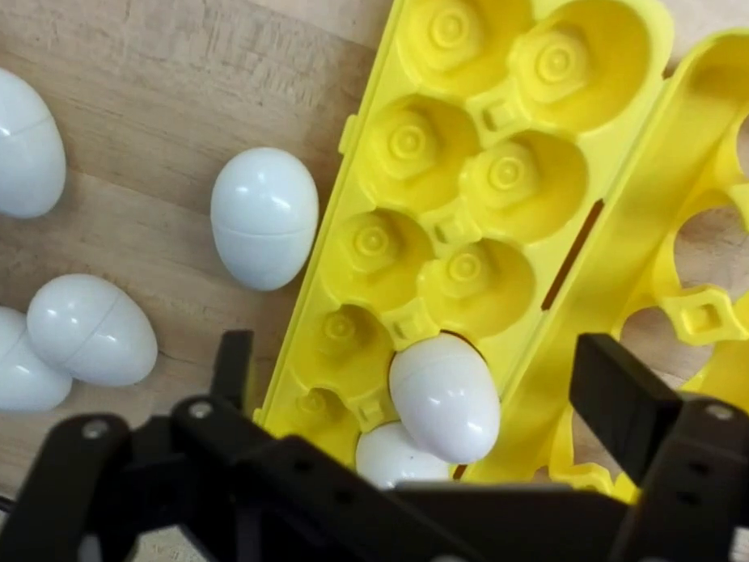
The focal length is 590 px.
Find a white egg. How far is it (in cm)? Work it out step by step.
Position in the image: (442, 386)
Edges: (423, 340), (470, 462)
Size in pixels = √((470 − 423)² + (462 − 340)²) = 131 px
True size ≈ 5.5 cm
Depth = focal length × true size / size in pixels = 590 × 5.5 / 131 = 24.8 cm
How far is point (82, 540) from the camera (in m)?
0.08
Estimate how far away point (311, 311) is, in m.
0.26
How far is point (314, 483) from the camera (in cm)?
8.7
